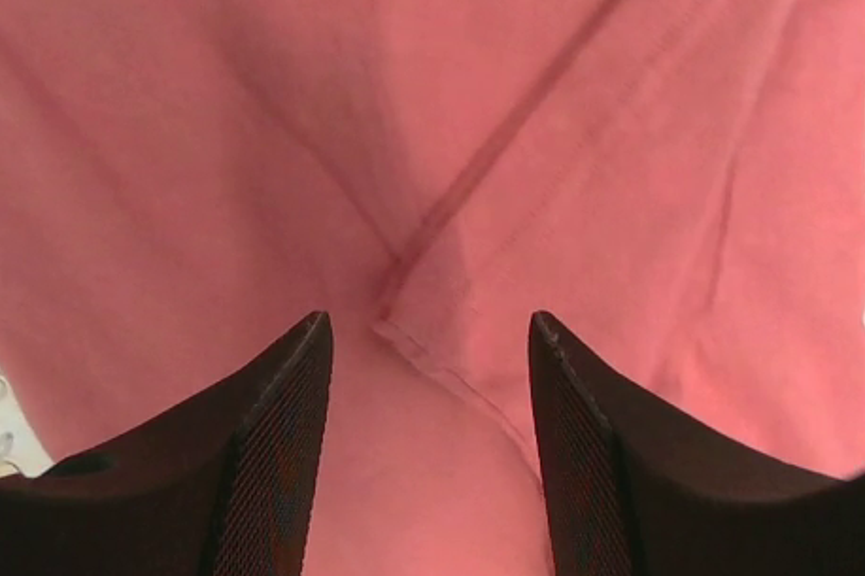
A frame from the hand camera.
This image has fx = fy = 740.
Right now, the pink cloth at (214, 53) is 75 mm from the gripper tips.
